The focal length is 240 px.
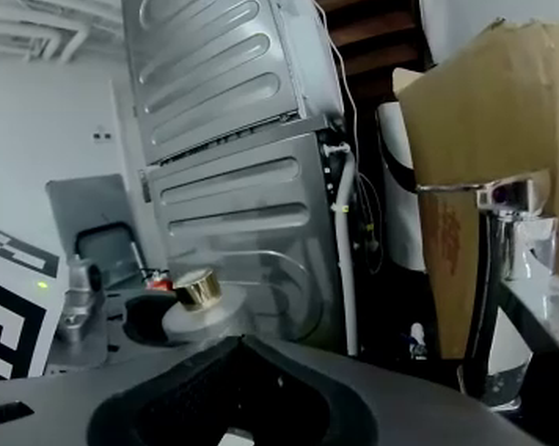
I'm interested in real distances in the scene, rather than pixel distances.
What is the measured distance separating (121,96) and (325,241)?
2.491m

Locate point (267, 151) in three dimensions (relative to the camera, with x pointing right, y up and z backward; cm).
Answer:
(-2.2, 14.5, -47.1)

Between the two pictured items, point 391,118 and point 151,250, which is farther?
point 151,250

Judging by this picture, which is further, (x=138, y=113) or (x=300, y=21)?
(x=138, y=113)

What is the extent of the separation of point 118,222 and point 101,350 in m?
1.947

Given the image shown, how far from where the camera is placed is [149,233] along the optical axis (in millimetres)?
2073

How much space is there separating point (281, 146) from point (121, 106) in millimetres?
2300

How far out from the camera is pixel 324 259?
1.600 feet

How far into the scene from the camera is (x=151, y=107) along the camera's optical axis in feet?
1.780

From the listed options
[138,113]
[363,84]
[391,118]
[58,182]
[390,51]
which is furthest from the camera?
[363,84]

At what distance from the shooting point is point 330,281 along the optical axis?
1.623ft

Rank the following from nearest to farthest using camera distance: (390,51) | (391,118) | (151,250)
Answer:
(391,118)
(390,51)
(151,250)

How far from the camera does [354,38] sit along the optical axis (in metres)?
1.404

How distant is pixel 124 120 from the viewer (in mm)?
1891

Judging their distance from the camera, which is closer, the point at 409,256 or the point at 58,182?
the point at 409,256

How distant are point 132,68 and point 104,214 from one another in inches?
55.55

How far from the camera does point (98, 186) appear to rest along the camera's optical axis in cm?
148.7

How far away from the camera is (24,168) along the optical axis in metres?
1.066

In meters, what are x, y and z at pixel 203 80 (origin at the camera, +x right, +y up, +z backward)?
(-0.166, 0.330, -0.476)

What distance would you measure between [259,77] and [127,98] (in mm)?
2306

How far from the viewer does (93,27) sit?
3.828 feet

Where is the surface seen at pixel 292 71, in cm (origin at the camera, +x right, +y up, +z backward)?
(3.4, 29.5, -42.1)

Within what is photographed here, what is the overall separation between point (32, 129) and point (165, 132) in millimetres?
1672
